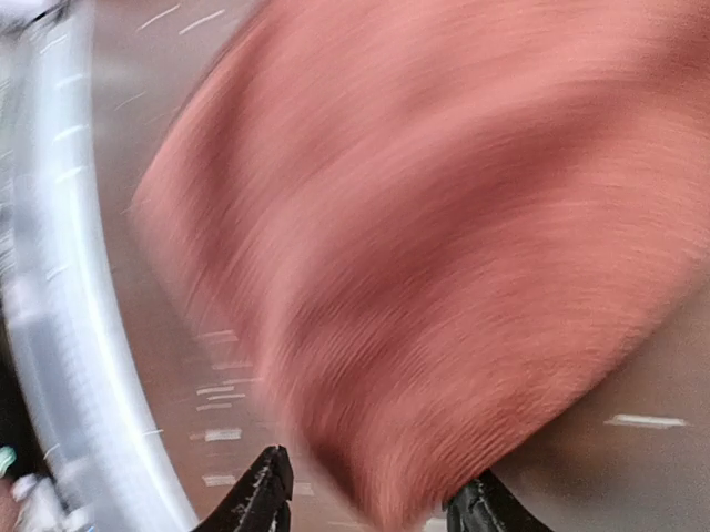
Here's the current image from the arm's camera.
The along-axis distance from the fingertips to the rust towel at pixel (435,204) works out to 19 mm.
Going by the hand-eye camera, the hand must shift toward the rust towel up.
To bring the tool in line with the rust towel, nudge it right.
